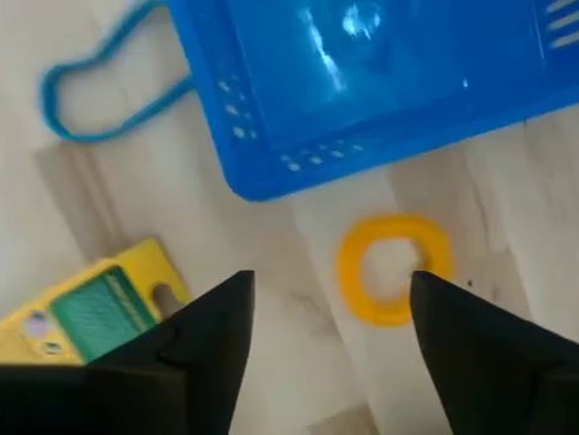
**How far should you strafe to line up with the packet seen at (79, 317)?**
Probably 9.7 centimeters left.

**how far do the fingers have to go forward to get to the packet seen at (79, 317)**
Close to 3.5 centimeters.

